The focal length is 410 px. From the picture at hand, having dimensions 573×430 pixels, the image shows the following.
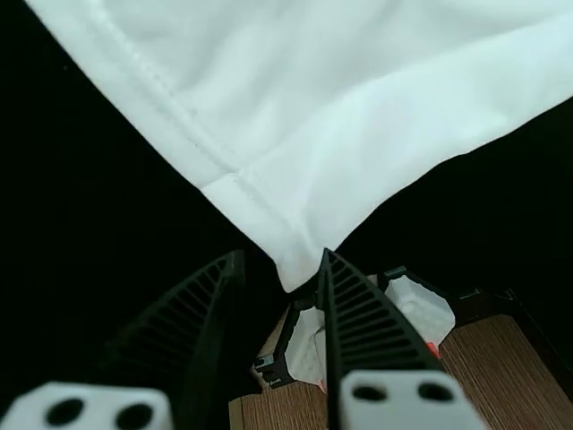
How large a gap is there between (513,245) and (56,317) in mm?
233

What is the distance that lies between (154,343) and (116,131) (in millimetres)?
89

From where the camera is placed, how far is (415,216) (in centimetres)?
18.9

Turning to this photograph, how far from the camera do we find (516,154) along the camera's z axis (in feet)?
0.57

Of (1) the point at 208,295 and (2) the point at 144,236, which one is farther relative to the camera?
(2) the point at 144,236

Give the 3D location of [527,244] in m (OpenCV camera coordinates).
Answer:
(0.129, 0.018, 0.210)

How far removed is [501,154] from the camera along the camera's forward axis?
6.83 inches

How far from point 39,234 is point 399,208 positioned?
15.7 cm

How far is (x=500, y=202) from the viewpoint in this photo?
19.1cm

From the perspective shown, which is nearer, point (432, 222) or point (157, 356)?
point (157, 356)

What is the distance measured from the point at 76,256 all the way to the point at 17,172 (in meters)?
0.04

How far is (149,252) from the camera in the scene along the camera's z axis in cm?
18.5

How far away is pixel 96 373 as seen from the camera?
0.08 metres

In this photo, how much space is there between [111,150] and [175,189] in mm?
28

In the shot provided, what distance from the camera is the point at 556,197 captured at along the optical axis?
0.631 feet

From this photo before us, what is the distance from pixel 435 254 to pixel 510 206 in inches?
1.61

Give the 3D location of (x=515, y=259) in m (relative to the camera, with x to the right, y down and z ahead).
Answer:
(0.126, 0.026, 0.216)

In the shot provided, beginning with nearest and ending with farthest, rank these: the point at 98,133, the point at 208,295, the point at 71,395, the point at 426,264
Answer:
the point at 71,395 < the point at 208,295 < the point at 98,133 < the point at 426,264

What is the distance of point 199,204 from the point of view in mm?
173

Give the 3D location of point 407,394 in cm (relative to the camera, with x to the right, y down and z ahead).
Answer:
(2.4, 3.4, 7.4)

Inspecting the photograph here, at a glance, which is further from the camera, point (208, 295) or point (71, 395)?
point (208, 295)

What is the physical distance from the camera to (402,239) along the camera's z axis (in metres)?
0.20

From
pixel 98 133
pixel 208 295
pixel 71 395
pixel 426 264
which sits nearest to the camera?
pixel 71 395
